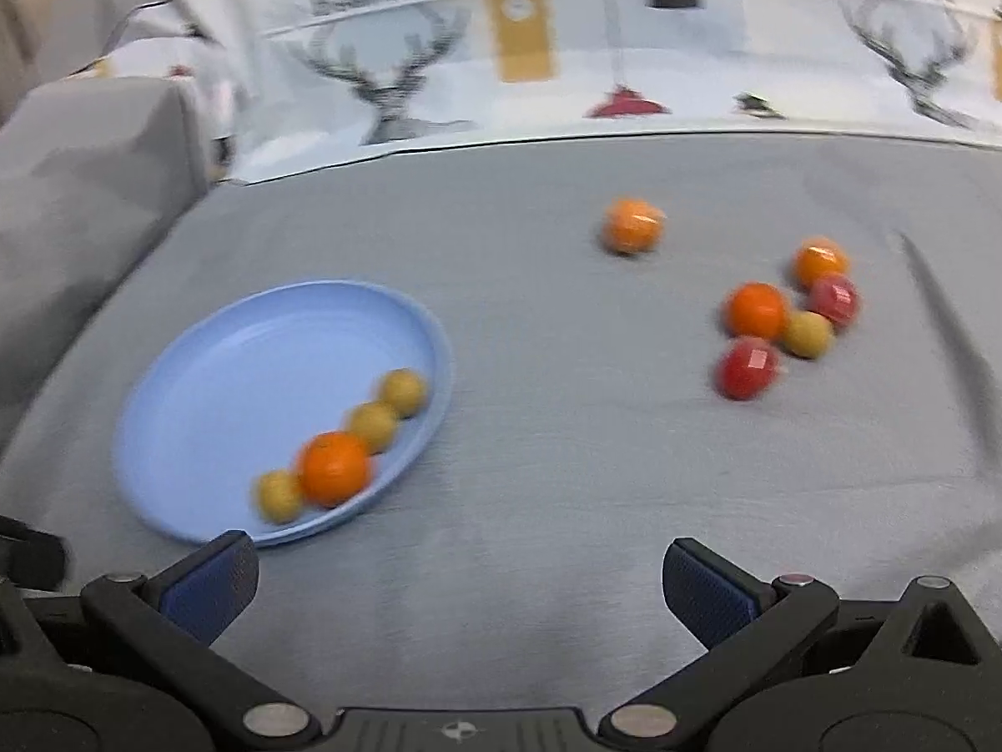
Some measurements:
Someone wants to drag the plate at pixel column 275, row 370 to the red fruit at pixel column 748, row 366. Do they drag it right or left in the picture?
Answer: right
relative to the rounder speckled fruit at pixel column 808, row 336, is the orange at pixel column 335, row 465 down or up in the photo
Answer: down
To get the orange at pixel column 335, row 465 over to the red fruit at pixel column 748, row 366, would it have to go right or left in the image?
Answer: right
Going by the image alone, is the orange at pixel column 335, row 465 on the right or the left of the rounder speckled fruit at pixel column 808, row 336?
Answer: left
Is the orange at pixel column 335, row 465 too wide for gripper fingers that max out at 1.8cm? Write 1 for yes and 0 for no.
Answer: 1
